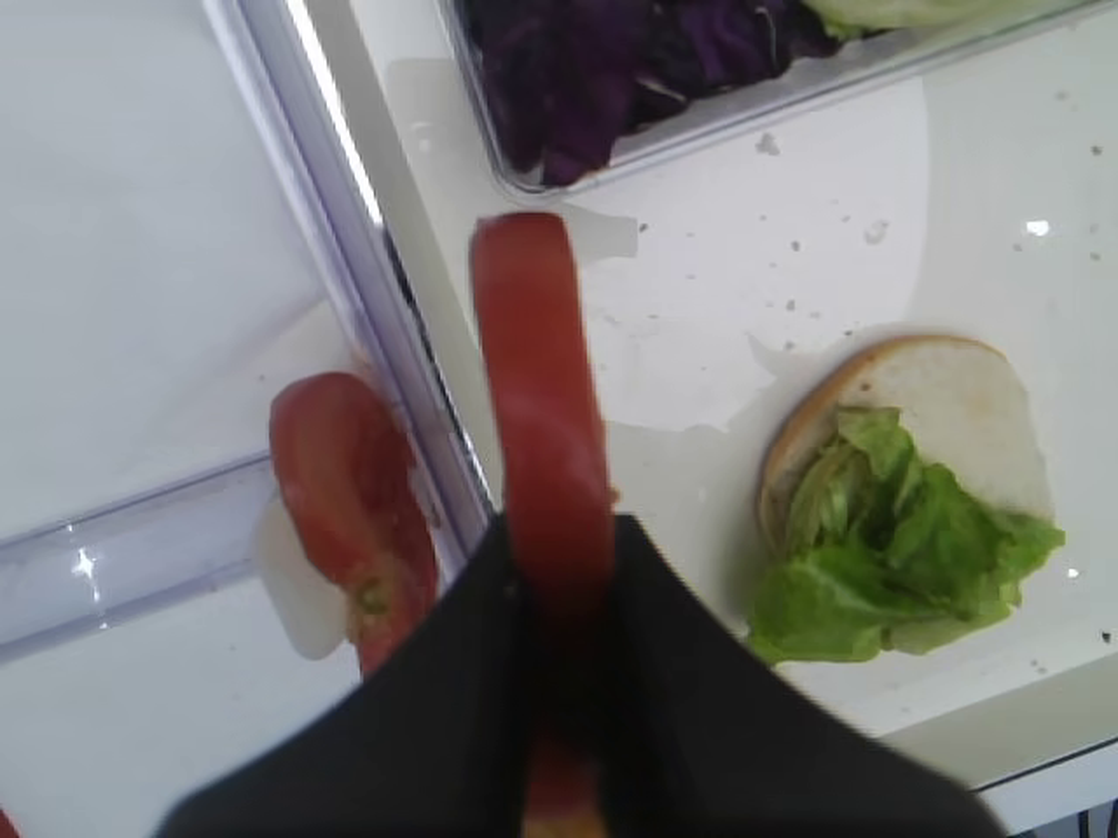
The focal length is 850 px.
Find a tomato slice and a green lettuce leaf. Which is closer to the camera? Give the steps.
Tomato slice: at (343, 461), depth ≈ 18.9 cm
Green lettuce leaf: at (898, 563), depth ≈ 23.5 cm
Comparison: 18.9 < 23.5
Closer to the camera: tomato slice
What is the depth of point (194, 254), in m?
0.23
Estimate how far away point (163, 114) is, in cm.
21.4
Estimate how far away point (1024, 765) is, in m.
0.28
